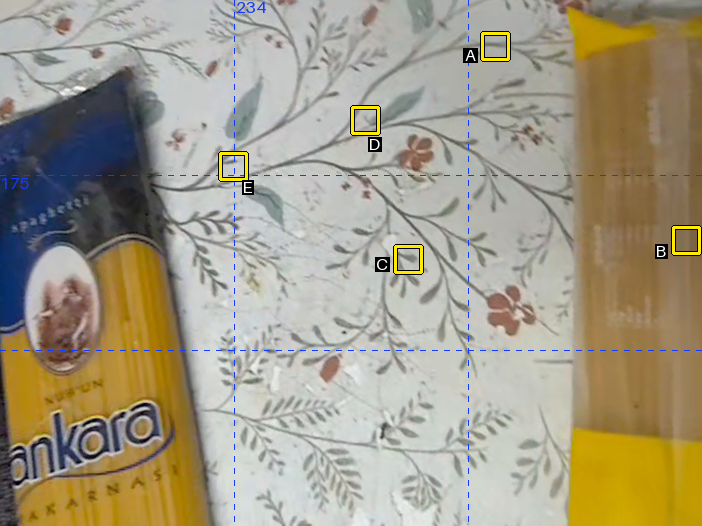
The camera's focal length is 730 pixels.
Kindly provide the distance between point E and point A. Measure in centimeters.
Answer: 13.2
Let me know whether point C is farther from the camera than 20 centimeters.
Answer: Yep
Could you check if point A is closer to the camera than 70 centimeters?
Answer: Yep
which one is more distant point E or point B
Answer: point E
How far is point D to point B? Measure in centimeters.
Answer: 14.6
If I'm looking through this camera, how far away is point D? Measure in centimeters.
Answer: 32.3
